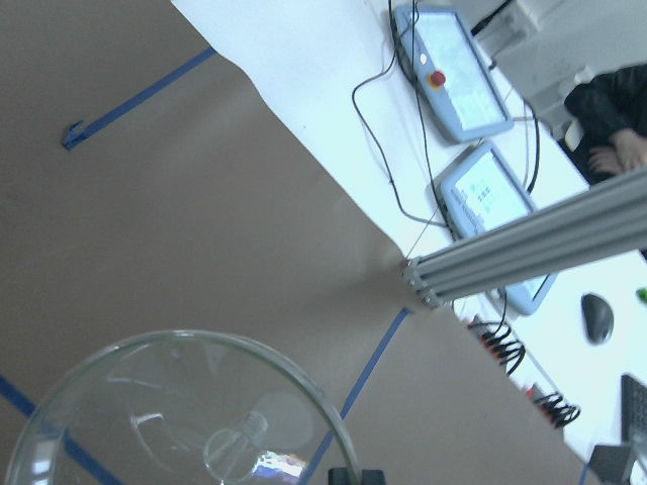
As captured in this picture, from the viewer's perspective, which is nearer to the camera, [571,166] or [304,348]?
[304,348]

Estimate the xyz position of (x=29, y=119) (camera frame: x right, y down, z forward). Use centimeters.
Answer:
(-27.4, -11.7, 43.6)

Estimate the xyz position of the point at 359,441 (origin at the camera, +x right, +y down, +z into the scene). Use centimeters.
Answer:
(3.9, 21.7, 51.6)

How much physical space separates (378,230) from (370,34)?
474 mm

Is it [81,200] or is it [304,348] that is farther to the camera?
[304,348]

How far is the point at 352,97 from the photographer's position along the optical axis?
0.82 meters

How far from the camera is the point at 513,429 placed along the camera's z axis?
2.116 feet

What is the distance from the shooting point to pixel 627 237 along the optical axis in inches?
16.39

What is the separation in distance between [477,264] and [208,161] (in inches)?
12.75

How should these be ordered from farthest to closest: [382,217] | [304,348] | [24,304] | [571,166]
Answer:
1. [571,166]
2. [382,217]
3. [304,348]
4. [24,304]

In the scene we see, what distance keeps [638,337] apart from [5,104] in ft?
4.09

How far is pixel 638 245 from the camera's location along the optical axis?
41.6 cm

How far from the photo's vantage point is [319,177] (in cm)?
59.5

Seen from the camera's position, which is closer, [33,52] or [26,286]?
[26,286]

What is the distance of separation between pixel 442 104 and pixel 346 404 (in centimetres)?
61.6

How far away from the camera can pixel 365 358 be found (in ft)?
1.81

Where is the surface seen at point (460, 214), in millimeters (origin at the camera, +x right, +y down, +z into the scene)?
(246, -53, 842)

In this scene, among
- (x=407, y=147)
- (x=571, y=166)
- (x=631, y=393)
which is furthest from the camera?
(x=571, y=166)

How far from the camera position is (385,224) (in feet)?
2.54

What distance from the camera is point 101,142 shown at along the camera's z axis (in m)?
0.46

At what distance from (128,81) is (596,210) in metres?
0.48

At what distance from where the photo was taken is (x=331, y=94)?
797 mm

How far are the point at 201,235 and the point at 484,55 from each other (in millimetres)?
848
